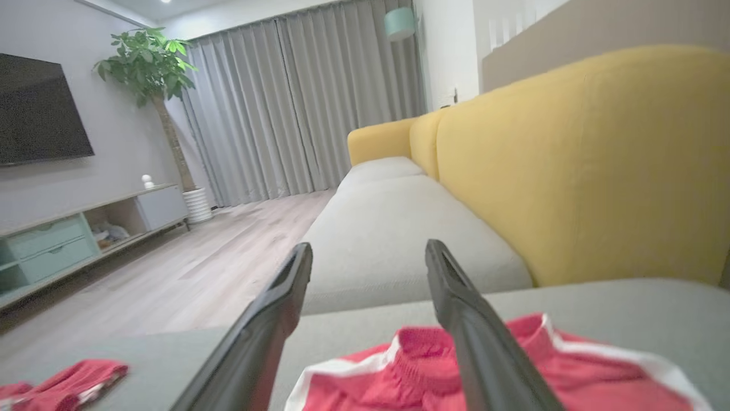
[request] The spot at pixel column 578, row 388 or the spot at pixel column 249, row 96: which one is nearer the camera? Answer in JSON.
[reply] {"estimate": "spot at pixel column 578, row 388"}
[request] From this vantage point, how far off is the spot at pixel column 197, row 190? [feet] No need to be exact. Answer in JSON.
[reply] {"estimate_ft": 10}
[request] How far away from the viewer does the spot at pixel column 366, row 176 sit? [feet] No need to be exact. Answer in JSON.
[reply] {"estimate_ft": 6}
[request] Let me know whether the spot at pixel column 314, row 59 is farther from the camera than 5 feet. Answer in JSON.
[reply] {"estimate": true}
[request] What distance is the spot at pixel column 143, row 277 from the camera at? [feet] No need to be exact. Answer in JSON.
[reply] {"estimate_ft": 6}
[request] Could you tell me how far apart the spot at pixel column 143, row 277 and the spot at pixel column 366, row 176 really are? [feet] No need to be exact. Answer in JSON.
[reply] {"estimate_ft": 5}
